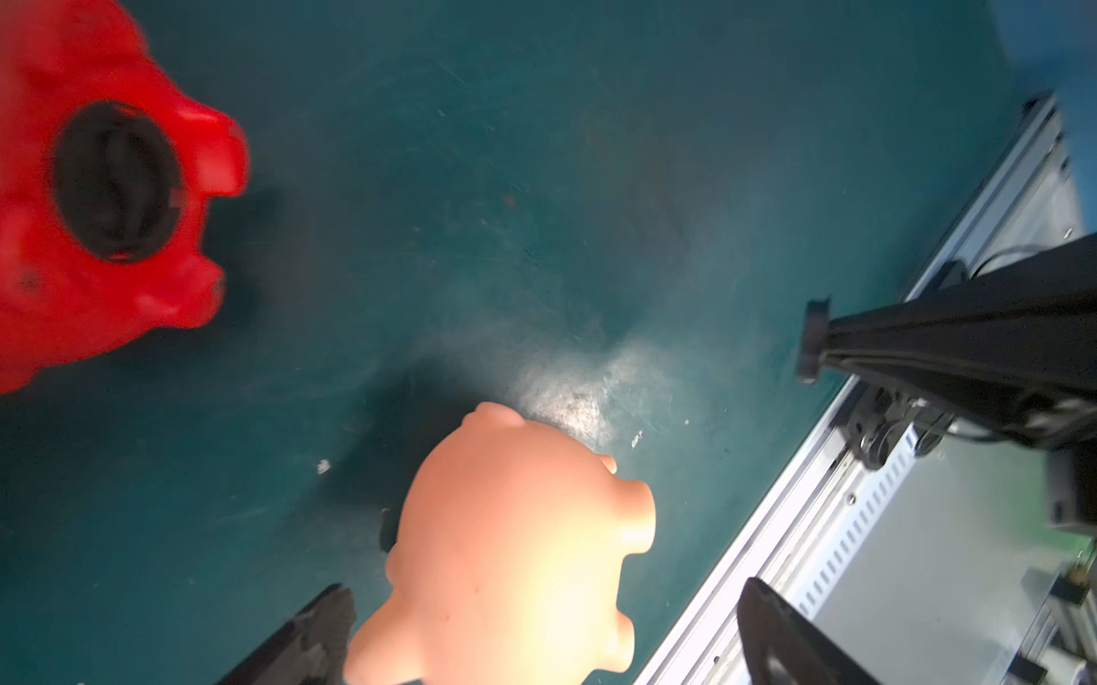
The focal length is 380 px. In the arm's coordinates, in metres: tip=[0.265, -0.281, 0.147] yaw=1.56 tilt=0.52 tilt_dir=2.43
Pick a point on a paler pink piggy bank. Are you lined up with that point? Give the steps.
Paler pink piggy bank: pixel (523, 522)
Spot straight below the gripper: (499, 491)
Error right in the picture ≈ 0.008 m
Error up in the picture ≈ -0.009 m
Picture right, in the arm's axes = (cos(yaw), sin(yaw)) = (cos(1.56), sin(1.56)) = (0.011, 1.000)
Picture up, in the arm's axes = (-sin(yaw), cos(yaw)) = (-1.000, 0.011)
Move = error right × picture right + error up × picture up = 0.008 × (0.011, 1.000) + (-0.009) × (-1.000, 0.011) = (0.009, 0.008) m
Goal = tip + move = (0.265, -0.281) + (0.009, 0.008) = (0.274, -0.273) m
Length of the move = √(0.009² + 0.008²) = 0.012 m
Lined up (within 0.02 m)? 0.012 < 0.02, so yes
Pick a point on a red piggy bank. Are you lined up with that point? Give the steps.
Red piggy bank: pixel (120, 158)
Spot straight below the gripper: (499, 491)
Error right in the picture ≈ -0.106 m
Error up in the picture ≈ 0.103 m
Picture right, in the arm's axes = (cos(yaw), sin(yaw)) = (cos(1.56), sin(1.56)) = (0.011, 1.000)
Picture up, in the arm's axes = (-sin(yaw), cos(yaw)) = (-1.000, 0.011)
Move = error right × picture right + error up × picture up = -0.106 × (0.011, 1.000) + 0.103 × (-1.000, 0.011) = (-0.104, -0.105) m
Goal = tip + move = (0.265, -0.281) + (-0.104, -0.105) = (0.161, -0.386) m
Length of the move = √((-0.104)² + (-0.105)²) = 0.148 m
Lined up (within 0.02 m)? 0.148 ≥ 0.02, so no
